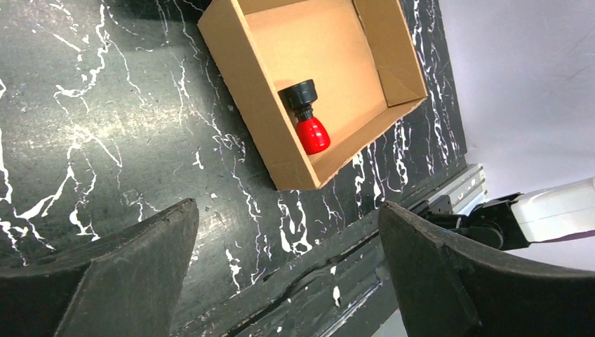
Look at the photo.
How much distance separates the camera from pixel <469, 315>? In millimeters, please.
74

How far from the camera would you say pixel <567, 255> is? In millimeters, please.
623

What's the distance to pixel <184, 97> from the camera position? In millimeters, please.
269

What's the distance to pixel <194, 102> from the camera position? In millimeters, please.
275

